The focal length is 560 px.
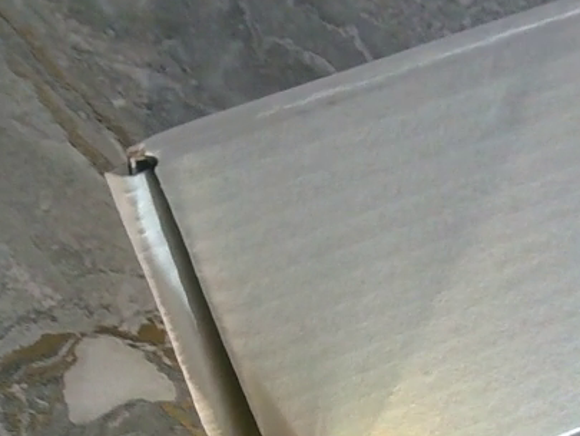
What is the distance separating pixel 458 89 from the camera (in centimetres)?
10.2

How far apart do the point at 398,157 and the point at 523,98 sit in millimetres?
26

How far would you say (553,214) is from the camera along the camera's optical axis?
10.6 centimetres

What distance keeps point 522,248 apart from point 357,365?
0.04 metres

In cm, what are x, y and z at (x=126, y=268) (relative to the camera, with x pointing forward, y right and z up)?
(10.8, -3.1, -1.0)

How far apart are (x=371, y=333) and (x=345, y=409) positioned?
0.01 m

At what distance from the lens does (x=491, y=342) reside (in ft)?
0.35

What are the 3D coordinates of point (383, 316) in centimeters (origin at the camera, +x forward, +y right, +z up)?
(10.2, 1.7, -1.8)

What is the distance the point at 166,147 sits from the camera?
96 mm

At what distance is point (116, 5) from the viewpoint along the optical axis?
0.329ft

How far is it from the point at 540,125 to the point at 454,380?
0.165 feet

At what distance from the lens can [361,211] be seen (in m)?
0.10

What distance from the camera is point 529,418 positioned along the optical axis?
0.358 ft

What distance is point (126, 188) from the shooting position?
0.322ft

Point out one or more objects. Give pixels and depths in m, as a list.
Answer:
- box [444,251]: 0.103 m
